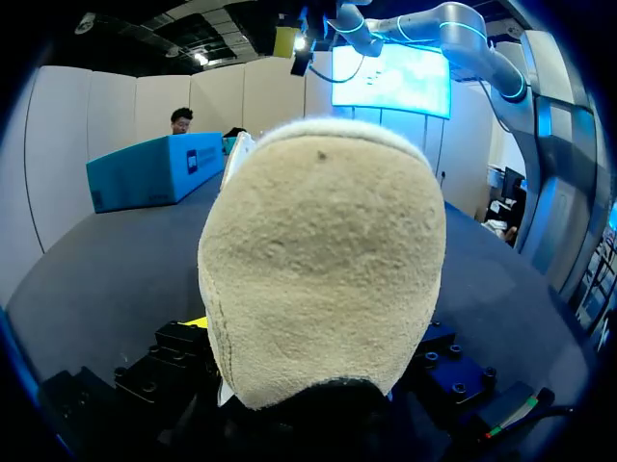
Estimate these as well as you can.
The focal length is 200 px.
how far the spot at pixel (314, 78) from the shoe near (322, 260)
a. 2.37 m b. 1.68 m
a

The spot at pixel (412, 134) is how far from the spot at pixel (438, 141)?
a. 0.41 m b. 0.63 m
a

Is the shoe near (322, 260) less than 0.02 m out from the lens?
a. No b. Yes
a

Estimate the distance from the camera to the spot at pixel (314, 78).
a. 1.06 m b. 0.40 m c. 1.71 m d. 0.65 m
c

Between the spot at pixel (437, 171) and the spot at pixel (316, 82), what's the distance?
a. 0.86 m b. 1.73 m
b

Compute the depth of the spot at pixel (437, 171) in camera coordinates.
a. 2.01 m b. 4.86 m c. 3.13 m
a

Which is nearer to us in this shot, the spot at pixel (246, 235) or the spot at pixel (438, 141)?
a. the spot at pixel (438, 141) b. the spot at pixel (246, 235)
b

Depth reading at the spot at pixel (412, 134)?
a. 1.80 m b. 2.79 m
a

